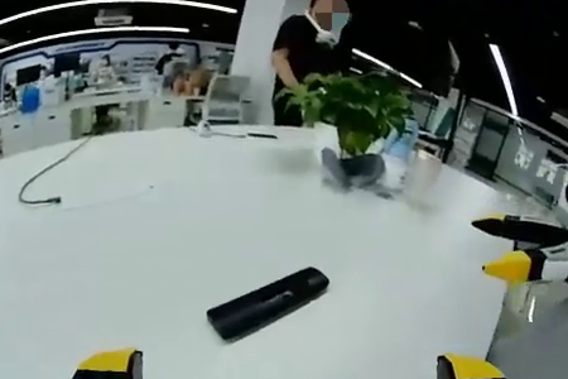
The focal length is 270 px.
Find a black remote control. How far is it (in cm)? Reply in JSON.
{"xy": [268, 302], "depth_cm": 27.1}
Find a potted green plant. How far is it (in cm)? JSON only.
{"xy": [356, 113], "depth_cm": 63.8}
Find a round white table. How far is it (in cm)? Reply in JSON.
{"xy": [129, 264], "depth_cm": 28.7}
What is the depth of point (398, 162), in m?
0.660
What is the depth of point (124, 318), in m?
0.219
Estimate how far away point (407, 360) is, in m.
0.239
